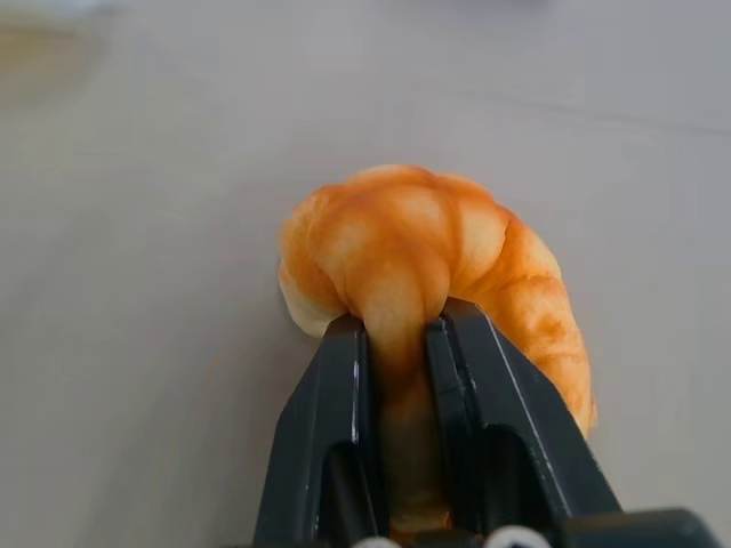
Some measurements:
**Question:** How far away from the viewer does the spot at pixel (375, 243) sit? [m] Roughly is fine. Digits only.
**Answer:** 0.08

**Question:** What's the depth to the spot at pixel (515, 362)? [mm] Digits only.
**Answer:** 65

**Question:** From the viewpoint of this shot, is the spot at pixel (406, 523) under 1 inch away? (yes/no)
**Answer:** No

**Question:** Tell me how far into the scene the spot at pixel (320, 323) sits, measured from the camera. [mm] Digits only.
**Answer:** 99

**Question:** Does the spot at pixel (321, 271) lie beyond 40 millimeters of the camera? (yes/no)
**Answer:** Yes

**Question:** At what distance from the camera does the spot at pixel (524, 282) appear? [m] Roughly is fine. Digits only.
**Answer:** 0.10

